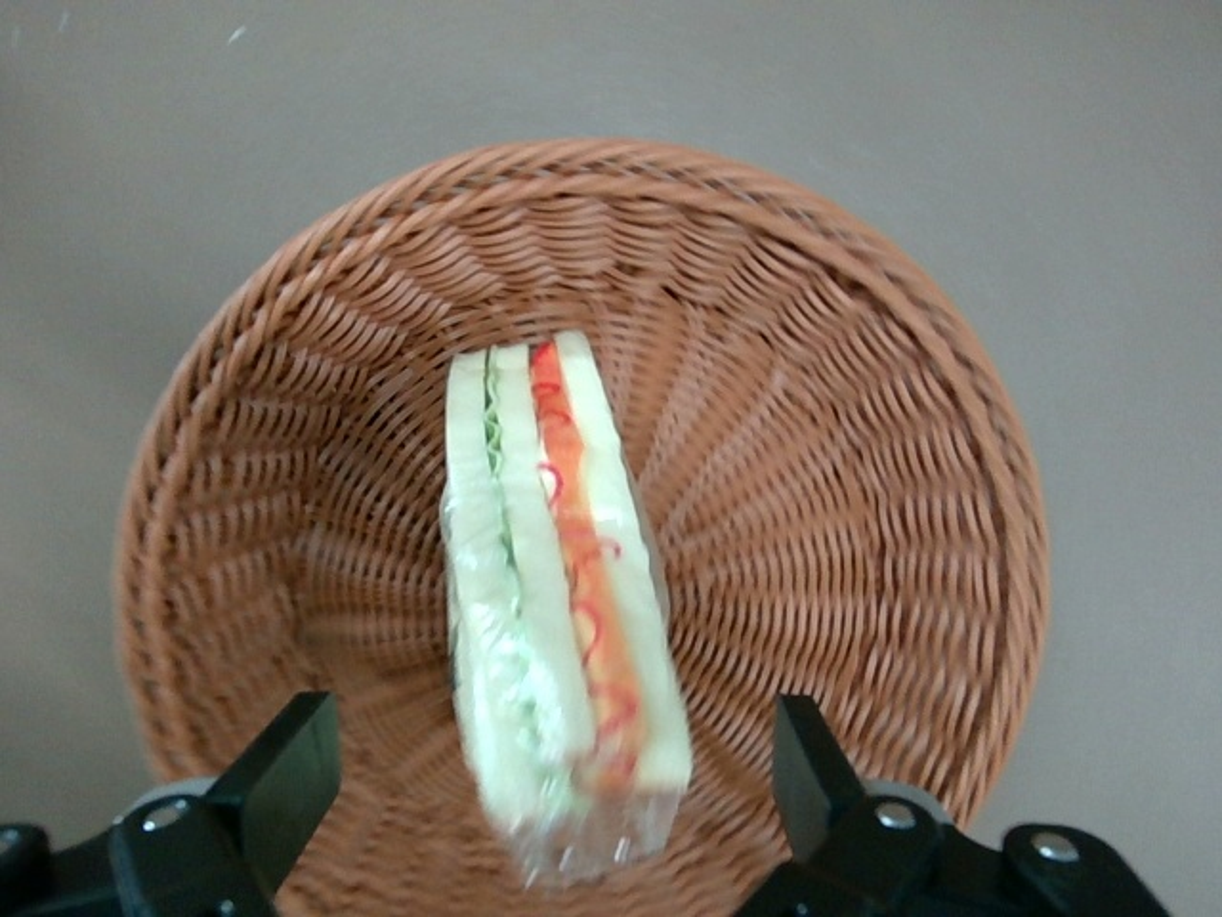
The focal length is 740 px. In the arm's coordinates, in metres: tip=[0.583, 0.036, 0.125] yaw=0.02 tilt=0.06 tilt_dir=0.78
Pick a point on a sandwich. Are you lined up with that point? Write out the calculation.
Sandwich: pixel (558, 612)
Where the gripper would land: (561, 699)
Gap right in the picture ≈ -0.001 m
Gap up in the picture ≈ 0.015 m
Picture right, in the arm's axes = (cos(yaw), sin(yaw)) = (cos(0.02), sin(0.02)) = (1.000, 0.020)
Picture up, in the arm's axes = (-sin(yaw), cos(yaw)) = (-0.020, 1.000)
Move = gap right · picture right + gap up · picture up = -0.001 · (1.000, 0.020) + 0.015 · (-0.020, 1.000) = (-0.001, 0.015) m
New position = tip + move = (0.583, 0.036) + (-0.001, 0.015) = (0.582, 0.051) m
Distance to move = √((-0.001)² + 0.015²) = 0.015 m
Lined up (within 0.02 m)? 0.015 < 0.02, so yes
